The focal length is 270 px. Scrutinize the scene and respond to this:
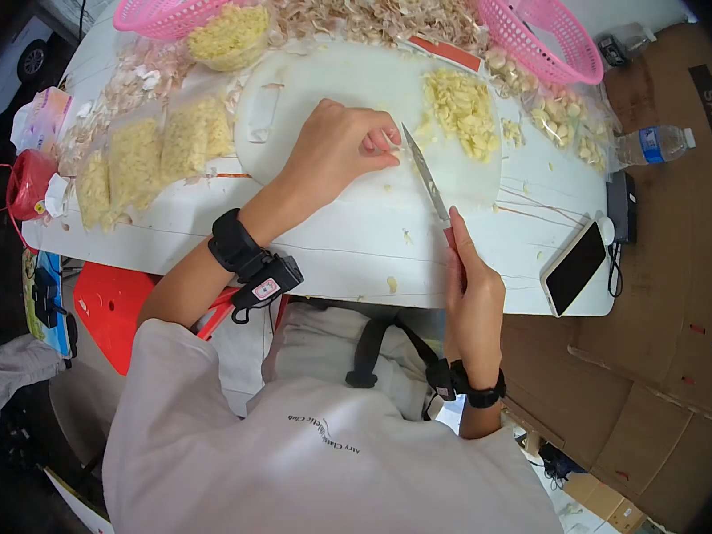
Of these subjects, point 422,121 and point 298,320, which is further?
point 298,320

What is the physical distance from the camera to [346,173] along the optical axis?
225mm

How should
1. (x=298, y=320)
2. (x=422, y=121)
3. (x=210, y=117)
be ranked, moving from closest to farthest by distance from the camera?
(x=210, y=117)
(x=422, y=121)
(x=298, y=320)

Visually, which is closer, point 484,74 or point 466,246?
point 466,246

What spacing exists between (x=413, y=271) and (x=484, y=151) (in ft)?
0.560

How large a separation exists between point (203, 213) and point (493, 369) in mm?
363

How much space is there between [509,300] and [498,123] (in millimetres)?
235

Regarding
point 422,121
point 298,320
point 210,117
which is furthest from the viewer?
point 298,320

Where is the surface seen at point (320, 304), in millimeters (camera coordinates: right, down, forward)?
(-54, 58, 414)

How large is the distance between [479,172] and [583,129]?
0.821 feet

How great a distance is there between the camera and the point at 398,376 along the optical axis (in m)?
0.357

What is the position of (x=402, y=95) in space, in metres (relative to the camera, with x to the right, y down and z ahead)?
(0.053, -0.200, 0.269)

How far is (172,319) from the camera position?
239mm

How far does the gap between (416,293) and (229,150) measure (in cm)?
25.8

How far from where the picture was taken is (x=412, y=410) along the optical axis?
35.0 cm

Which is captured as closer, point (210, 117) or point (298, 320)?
point (210, 117)

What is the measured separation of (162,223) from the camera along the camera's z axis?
25.8cm

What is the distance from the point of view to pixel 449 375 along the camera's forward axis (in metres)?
0.295

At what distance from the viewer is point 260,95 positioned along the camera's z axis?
25.6 cm

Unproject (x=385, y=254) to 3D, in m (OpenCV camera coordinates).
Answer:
(0.031, -0.013, 0.288)

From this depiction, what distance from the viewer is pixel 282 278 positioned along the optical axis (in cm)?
24.0

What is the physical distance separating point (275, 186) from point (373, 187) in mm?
109

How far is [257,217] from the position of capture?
0.212 meters
